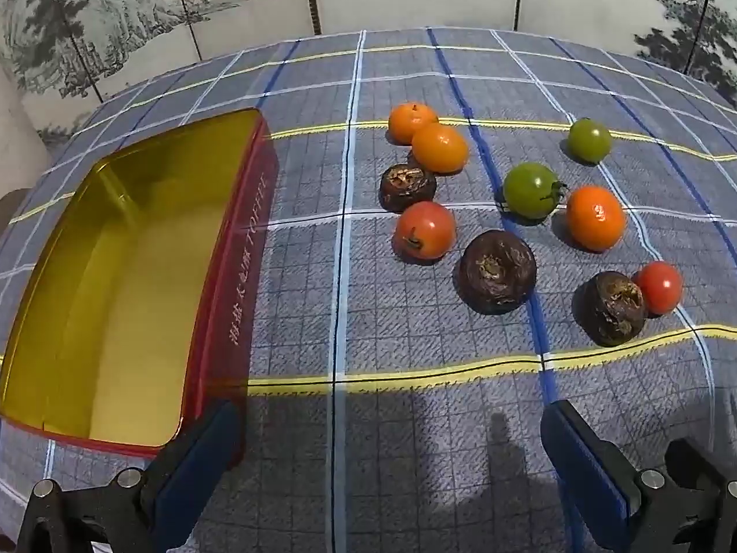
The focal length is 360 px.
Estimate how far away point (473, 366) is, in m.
0.166
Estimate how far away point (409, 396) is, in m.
0.161
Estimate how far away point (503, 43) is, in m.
0.412
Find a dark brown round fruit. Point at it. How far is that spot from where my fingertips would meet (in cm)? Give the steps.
Where the fingertips would meet: pixel (389, 389), depth ≈ 13.1 cm
Dark brown round fruit: pixel (497, 272), depth ≈ 17.1 cm
Forward = object depth − fingertip depth = 17.1 − 13.1 = 4.0 cm
Right of the fingertips ≈ 5.3 cm
Down from the fingertips ≈ -4.7 cm
Total distance = √(forward² + right² + down²) = √(4.0² + 5.3² + (-4.7)²) = 8.1 cm
